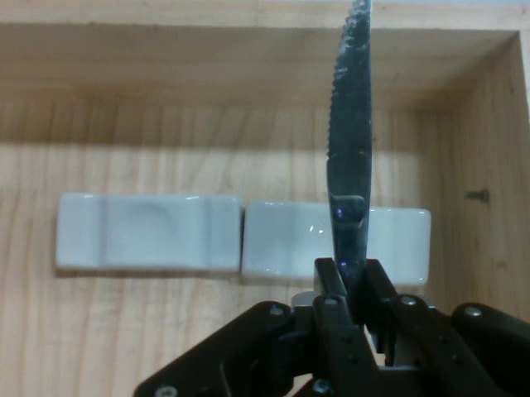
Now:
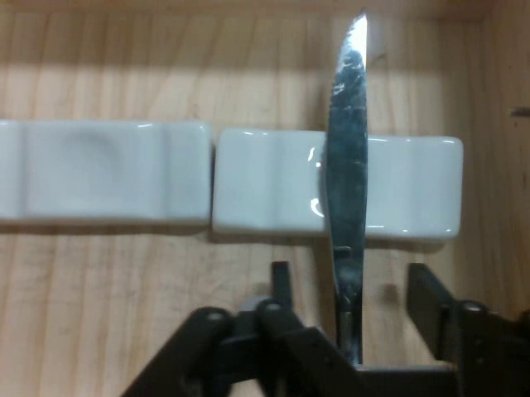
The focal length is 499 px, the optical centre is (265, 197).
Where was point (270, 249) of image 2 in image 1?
[285, 289]
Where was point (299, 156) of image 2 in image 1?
[309, 222]
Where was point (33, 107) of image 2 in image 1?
[106, 179]
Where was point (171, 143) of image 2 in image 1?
[212, 211]
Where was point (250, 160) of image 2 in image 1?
[271, 224]
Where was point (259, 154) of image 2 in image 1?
[277, 219]
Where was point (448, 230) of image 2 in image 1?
[420, 279]
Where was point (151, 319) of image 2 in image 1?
[195, 344]
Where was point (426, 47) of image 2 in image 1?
[406, 133]
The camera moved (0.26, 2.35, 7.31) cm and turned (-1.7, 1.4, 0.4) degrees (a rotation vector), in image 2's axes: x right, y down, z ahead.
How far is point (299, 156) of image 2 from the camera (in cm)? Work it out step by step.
Same point in image 1: (309, 222)
Lens distortion: small
Corrected for the turn = (309, 222) rotated by (1.7, -1.4, -0.4) degrees = (297, 207)
Disparity in y = 207 − 156 = 51 px
Pixels from centre = 207 − 197 = 10 px
Depth = (focal length × move down − pixels from centre × move ahead) / disparity = (499 × 2.35 − 10 × 7.31) / 51 = (1172.65 − 73.1) / 51 = 1099.55 / 51 = 21.6 cm
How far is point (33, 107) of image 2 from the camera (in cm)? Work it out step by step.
Same point in image 1: (106, 179)
Lens distortion: small
Corrected for the turn = (106, 179) rotated by (1.7, -1.4, -0.4) degrees = (92, 165)
Disparity in x = 92 − 33 = 59 px
Pixels from centre = 92 − 265 = -173 px
Depth = (focal length × move right − pixels from centre × move ahead) / disparity = (499 × 0.26 − (-173) × 7.31) / 59 = (129.74 − (-1264.63)) / 59 = 1394.37 / 59 = 23.6 cm
